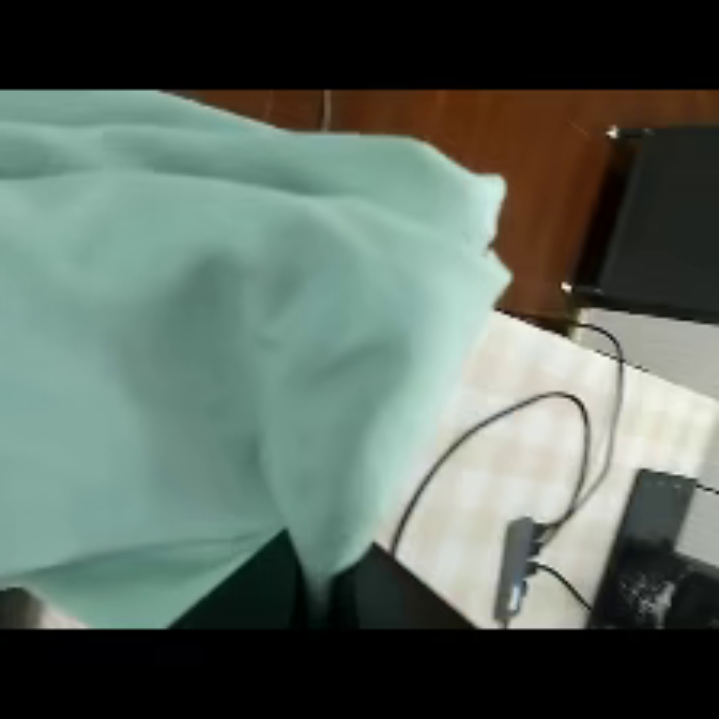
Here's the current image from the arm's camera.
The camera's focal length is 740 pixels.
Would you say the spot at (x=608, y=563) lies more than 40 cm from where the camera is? yep
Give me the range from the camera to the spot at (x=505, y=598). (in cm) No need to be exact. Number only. 73
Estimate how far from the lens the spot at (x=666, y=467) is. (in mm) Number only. 923
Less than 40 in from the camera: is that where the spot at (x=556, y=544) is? yep
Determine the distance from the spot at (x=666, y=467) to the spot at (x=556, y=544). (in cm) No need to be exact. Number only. 24
